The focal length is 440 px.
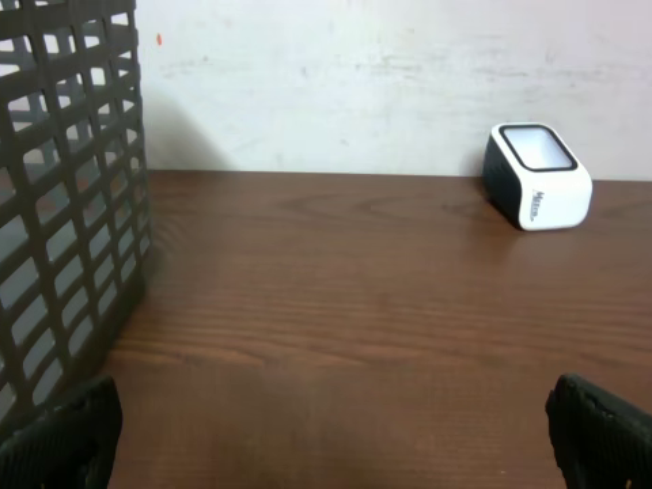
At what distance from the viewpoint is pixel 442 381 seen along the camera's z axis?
1.023ft

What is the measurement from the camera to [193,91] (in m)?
0.56

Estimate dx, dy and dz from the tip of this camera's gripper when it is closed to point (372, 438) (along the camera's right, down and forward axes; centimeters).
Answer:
(2.9, 8.7, 17.8)

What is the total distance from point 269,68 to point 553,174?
0.35 meters

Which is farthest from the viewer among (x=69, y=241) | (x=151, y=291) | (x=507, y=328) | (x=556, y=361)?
(x=151, y=291)

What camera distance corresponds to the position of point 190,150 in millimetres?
607

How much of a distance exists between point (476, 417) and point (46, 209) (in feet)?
0.93

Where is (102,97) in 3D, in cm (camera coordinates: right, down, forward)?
(-13.6, -8.9, 26.8)

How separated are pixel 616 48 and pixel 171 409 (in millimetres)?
626

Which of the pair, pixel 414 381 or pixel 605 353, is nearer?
pixel 414 381

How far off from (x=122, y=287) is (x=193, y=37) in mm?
347

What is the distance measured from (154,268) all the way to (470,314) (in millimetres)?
294

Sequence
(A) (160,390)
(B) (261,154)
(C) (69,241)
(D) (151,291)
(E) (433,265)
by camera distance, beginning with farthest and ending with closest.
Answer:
(B) (261,154) > (E) (433,265) > (D) (151,291) > (A) (160,390) > (C) (69,241)

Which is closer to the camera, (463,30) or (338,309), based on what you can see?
(338,309)

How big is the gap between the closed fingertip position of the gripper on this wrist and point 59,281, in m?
0.20

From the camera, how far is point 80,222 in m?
0.25

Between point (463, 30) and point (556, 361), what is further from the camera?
point (463, 30)

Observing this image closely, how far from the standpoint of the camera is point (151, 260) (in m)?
0.43

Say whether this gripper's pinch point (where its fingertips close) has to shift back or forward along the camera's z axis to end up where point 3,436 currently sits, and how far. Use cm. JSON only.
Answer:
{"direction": "back", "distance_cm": 2.5}

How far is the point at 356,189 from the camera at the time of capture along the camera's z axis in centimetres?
58.1

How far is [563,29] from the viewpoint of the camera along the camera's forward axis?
0.52m

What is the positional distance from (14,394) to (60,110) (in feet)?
0.47

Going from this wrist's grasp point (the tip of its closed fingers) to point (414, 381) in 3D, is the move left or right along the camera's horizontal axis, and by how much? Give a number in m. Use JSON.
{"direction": "right", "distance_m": 0.063}

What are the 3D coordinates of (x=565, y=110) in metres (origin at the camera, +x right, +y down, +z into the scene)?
(0.317, -0.177, 0.575)

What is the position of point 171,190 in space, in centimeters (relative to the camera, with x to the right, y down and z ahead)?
(-19.7, -6.9, 56.7)

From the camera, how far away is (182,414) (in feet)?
0.94

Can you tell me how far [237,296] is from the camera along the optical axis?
389mm
